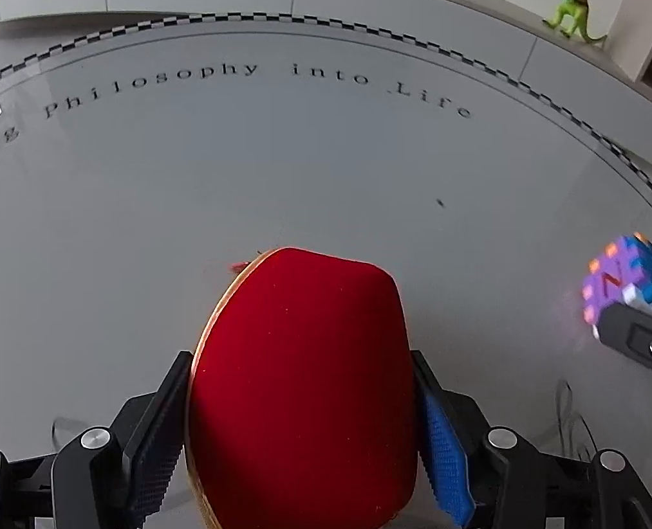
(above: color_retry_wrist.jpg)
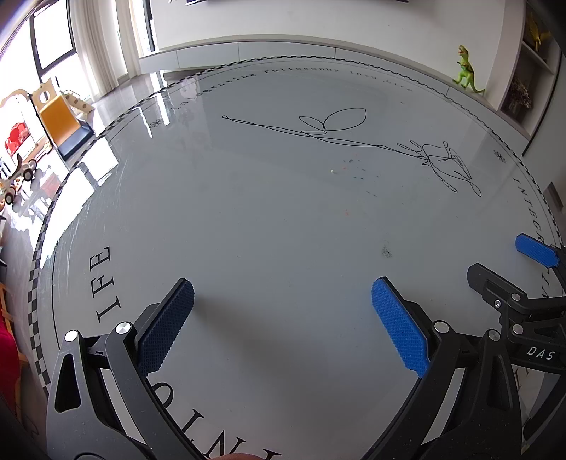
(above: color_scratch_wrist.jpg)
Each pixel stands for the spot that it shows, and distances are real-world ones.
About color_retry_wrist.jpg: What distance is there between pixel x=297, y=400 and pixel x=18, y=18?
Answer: My estimate is 1844 mm.
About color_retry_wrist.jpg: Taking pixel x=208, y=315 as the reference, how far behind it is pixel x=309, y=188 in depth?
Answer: Approximately 49 mm.
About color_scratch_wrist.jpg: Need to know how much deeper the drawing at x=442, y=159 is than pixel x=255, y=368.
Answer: It's 100 mm farther away.
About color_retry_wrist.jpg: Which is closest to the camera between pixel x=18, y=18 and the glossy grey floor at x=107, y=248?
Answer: The glossy grey floor at x=107, y=248 is nearer the lens.
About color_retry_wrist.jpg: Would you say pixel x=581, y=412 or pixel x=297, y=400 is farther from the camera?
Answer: My answer is pixel x=581, y=412.
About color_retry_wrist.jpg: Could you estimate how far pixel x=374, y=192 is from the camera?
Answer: Its depth is about 194 mm.
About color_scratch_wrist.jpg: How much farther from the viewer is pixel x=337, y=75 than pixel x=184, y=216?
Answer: I'd say 184 mm.
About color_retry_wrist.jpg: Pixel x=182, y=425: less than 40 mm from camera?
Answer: no
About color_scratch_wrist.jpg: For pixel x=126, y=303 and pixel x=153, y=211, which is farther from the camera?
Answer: Looks like pixel x=153, y=211.
